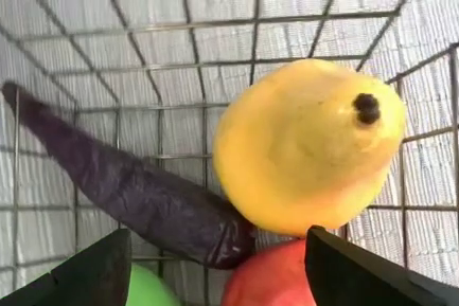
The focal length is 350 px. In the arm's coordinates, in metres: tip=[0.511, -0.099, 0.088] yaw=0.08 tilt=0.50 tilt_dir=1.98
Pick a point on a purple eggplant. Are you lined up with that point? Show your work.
Purple eggplant: pixel (126, 191)
Spot straight below the gripper: (235, 239)
Gap right in the image ≈ -0.053 m
Gap up in the image ≈ 0.023 m
Image right, in the arm's axes = (cos(yaw), sin(yaw)) = (cos(0.08), sin(0.08)) = (0.997, 0.080)
Image up, in the arm's axes = (-sin(yaw), cos(yaw)) = (-0.080, 0.997)
Move = gap right × image right + gap up × image up = -0.053 × (0.997, 0.080) + 0.023 × (-0.080, 0.997) = (-0.055, 0.019) m
Goal = tip + move = (0.511, -0.099) + (-0.055, 0.019) = (0.456, -0.080) m
Distance to move = √((-0.055)² + 0.019²) = 0.058 m
Lined up (within 0.02 m)? 0.058 ≥ 0.02, so no
